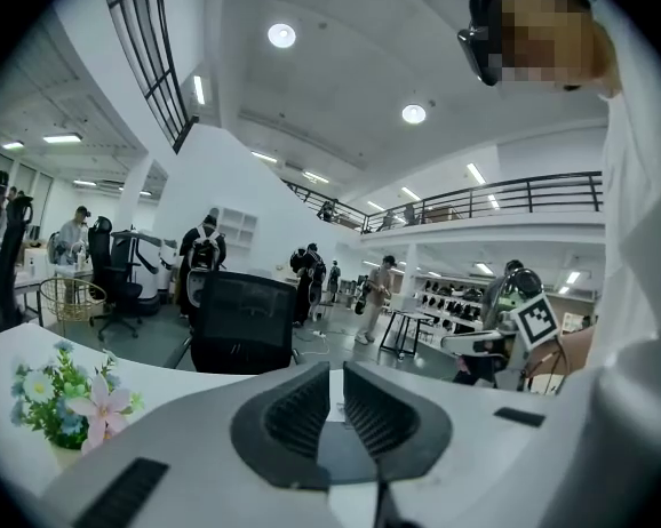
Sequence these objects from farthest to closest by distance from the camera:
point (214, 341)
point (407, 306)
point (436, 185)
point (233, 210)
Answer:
point (436, 185)
point (233, 210)
point (407, 306)
point (214, 341)

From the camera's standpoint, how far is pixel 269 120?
5.012 m

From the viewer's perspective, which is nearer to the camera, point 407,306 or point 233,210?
point 407,306

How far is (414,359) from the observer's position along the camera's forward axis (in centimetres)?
253.1

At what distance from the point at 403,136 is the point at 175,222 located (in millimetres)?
6554

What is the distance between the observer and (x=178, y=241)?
8.671 ft

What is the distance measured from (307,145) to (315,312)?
243.75 inches

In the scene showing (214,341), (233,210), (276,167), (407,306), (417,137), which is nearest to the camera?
(214,341)

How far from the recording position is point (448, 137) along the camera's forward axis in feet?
11.727

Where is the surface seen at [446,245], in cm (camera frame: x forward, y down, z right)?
(358.4, -47.4, 272.0)

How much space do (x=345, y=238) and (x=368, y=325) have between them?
11.135ft

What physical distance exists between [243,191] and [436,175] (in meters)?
6.266

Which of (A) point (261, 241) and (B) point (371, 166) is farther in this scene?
(B) point (371, 166)

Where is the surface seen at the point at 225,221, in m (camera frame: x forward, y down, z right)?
(3.006, -0.850, -2.018)

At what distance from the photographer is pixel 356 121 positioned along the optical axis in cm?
458.9

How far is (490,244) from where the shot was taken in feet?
8.805

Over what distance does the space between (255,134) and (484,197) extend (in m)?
7.826

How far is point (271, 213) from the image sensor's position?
11.275ft

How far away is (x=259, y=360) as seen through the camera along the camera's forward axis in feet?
2.412

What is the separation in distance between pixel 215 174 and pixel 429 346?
19.660ft

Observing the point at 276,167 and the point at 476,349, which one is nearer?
the point at 476,349

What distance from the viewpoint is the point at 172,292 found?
2277 millimetres

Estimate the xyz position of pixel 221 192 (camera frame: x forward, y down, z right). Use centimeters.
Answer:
(298.4, -144.7, -216.4)
